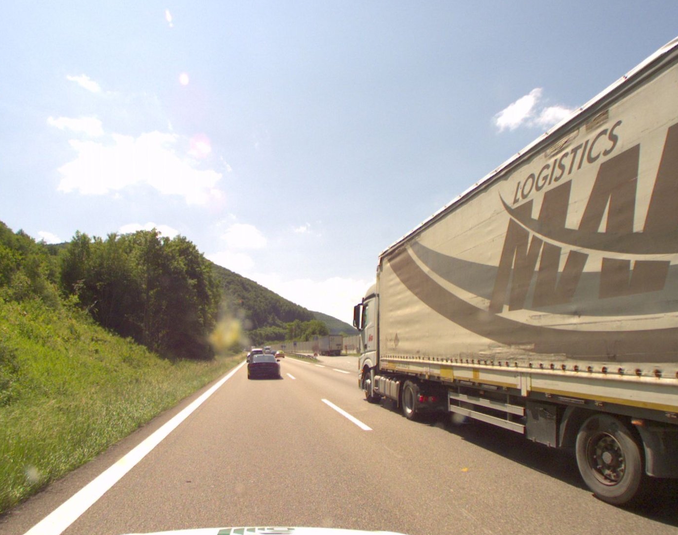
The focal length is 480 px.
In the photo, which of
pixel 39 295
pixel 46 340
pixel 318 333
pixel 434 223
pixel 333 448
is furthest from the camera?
pixel 318 333

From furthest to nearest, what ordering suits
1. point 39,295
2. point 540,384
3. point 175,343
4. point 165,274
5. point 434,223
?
point 165,274
point 175,343
point 39,295
point 434,223
point 540,384

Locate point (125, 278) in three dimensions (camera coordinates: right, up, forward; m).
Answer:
(-22.09, -0.89, 46.47)

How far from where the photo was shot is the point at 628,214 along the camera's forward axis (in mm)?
5053

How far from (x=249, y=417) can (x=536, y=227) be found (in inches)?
278

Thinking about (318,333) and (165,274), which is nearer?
(165,274)

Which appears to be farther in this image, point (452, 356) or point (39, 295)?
point (39, 295)

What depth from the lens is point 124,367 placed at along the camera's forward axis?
22.3 m

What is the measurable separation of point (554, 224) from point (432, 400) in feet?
15.6

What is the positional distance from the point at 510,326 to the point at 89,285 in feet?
160

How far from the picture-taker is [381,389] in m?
12.9

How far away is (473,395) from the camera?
27.5 ft

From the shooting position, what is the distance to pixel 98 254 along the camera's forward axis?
4561cm

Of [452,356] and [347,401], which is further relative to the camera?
[347,401]

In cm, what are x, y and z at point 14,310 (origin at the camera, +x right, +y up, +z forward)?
(-2078, -248, 2736)

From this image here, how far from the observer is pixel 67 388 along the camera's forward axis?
41.2 feet

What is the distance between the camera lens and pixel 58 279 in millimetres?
42623

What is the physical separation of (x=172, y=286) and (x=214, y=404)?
33.6 metres

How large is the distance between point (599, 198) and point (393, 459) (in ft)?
12.6

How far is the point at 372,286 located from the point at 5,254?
32.1 m

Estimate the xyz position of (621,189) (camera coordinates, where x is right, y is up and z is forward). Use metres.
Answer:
(2.52, 0.65, 5.14)

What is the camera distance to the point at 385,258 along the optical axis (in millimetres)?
12693

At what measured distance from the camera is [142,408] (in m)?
9.79
